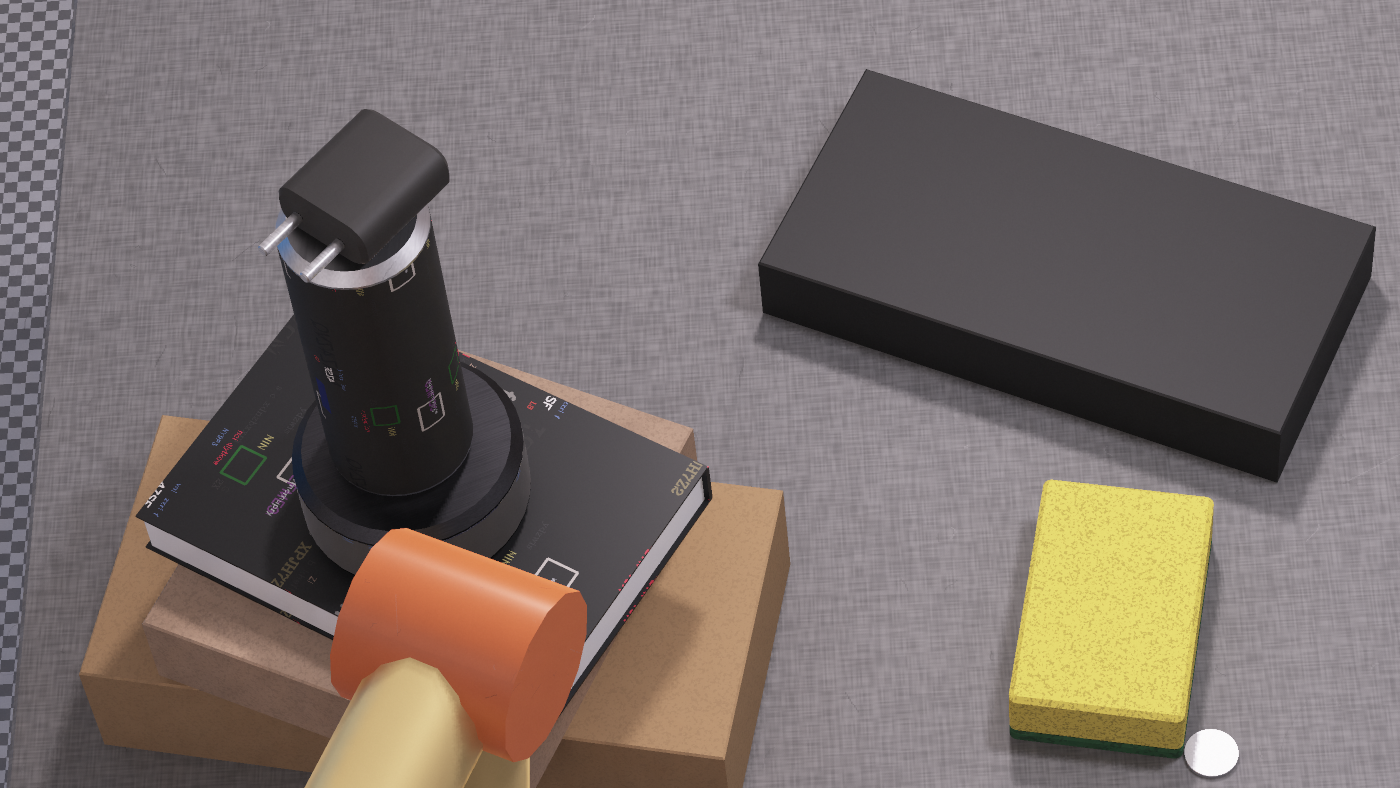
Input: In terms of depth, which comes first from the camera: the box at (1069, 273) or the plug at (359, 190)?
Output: The plug.
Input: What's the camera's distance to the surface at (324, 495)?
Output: 1.52 meters.
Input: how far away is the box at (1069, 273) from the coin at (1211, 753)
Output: 0.21 meters.
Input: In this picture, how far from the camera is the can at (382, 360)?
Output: 1.45 meters.
